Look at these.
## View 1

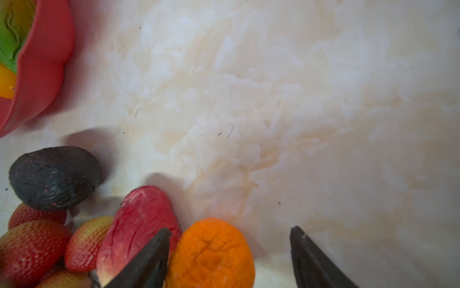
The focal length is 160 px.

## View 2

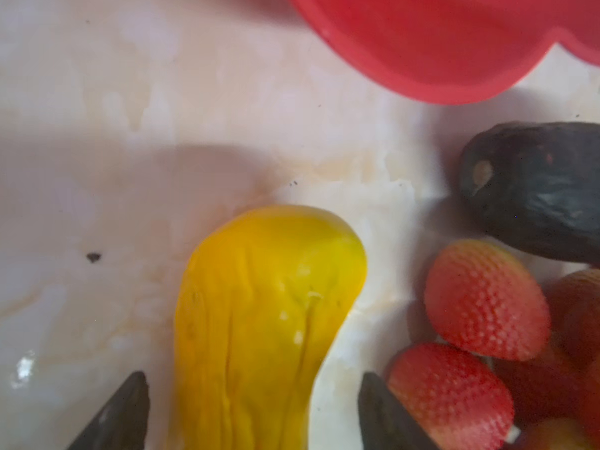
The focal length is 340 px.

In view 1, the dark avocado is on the left.
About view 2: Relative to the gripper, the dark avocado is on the right.
